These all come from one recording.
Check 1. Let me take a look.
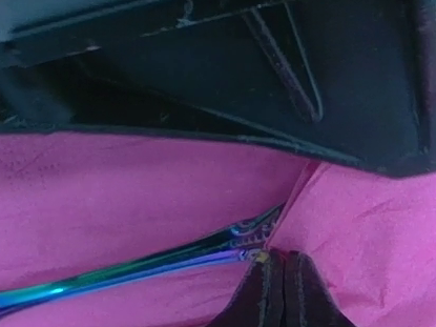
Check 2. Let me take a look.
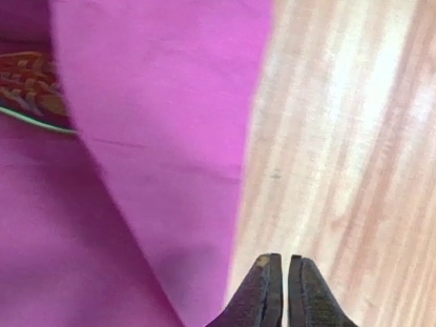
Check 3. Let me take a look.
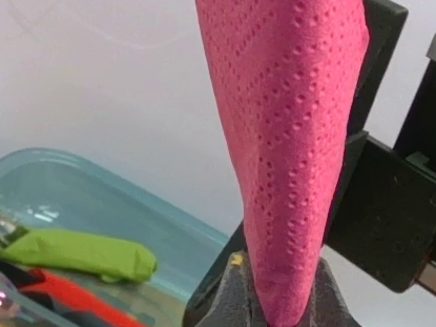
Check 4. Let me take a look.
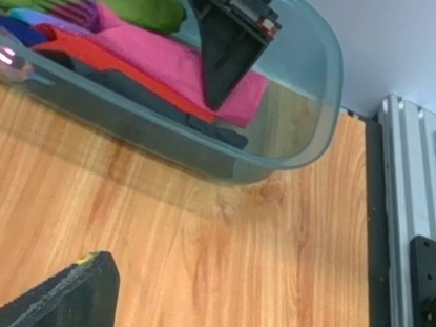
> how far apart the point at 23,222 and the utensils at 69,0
About 9.1 inches.
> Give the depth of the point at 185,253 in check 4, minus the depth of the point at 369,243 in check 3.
12.3 inches.
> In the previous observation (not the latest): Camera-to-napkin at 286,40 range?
About 4.0 inches.
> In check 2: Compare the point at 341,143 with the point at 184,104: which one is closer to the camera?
The point at 184,104.
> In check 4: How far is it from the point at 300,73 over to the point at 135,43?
About 7.2 inches.
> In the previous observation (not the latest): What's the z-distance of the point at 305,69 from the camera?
About 4.0 inches.
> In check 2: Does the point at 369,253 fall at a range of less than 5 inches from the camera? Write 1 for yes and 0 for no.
0
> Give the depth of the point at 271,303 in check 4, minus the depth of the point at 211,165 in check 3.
-10.1 inches.
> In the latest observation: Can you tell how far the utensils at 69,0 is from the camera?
About 25.5 inches.
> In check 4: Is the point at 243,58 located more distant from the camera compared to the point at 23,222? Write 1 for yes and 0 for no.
1
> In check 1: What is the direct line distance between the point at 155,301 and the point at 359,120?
About 3.4 inches.
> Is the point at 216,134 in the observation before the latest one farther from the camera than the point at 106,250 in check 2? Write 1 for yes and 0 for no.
1
